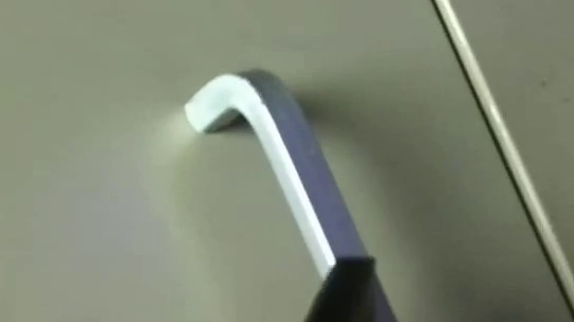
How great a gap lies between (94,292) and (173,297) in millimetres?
18

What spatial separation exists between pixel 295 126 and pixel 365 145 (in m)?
0.045

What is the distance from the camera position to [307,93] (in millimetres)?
227

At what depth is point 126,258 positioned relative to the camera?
18.5 cm

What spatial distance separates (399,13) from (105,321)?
139mm

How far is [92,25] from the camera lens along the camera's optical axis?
20.3cm

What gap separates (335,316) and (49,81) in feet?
0.325

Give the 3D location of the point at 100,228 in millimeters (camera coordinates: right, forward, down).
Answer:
(-42, 185, 16)

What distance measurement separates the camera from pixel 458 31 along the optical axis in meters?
0.269

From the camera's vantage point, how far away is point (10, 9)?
0.641 feet

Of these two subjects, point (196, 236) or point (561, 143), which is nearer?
point (196, 236)

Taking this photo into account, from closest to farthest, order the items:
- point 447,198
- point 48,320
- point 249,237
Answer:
point 48,320, point 249,237, point 447,198

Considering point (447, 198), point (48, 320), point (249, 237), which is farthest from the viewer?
point (447, 198)

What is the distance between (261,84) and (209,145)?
0.91 inches

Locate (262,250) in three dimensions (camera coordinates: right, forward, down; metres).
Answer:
(-0.006, 0.202, 0.023)

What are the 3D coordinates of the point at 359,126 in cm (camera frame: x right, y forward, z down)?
(2.2, 23.3, -1.0)

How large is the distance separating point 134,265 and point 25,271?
0.023 m

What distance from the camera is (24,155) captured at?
18.4 centimetres

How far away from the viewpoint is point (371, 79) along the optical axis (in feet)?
0.794

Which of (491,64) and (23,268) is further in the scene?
(491,64)

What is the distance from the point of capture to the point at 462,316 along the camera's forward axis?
0.743ft

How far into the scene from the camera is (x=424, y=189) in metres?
0.237

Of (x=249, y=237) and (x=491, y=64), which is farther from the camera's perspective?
(x=491, y=64)
